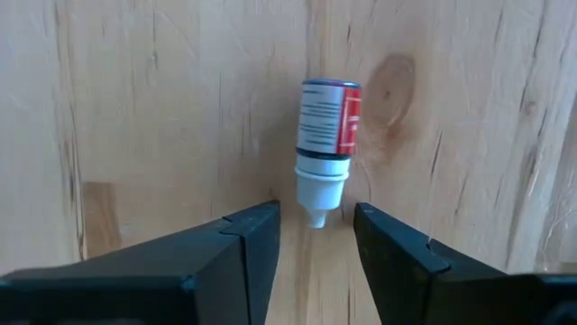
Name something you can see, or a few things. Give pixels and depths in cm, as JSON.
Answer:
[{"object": "red-labelled bottle", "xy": [326, 143], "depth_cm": 8.3}]

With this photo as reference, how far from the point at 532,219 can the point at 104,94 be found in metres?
0.153

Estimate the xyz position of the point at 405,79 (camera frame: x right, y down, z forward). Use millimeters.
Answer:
(35, -26, 93)

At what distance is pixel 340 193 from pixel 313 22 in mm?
54

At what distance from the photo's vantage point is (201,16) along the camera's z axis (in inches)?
3.50

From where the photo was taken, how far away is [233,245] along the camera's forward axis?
6.1 cm

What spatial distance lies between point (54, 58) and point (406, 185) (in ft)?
0.398

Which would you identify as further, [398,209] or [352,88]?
[398,209]

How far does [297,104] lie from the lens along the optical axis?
9.4cm

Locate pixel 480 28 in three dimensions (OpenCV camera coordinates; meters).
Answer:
(0.058, -0.042, 0.090)

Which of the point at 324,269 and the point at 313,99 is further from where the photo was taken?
the point at 324,269

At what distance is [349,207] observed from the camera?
102 mm

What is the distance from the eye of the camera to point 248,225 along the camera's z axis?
0.247 feet

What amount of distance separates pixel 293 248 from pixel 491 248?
0.072 meters

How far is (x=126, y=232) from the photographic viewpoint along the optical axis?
103 millimetres

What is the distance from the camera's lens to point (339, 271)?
107 mm

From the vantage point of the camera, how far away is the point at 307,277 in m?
0.107

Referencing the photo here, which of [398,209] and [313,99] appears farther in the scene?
[398,209]
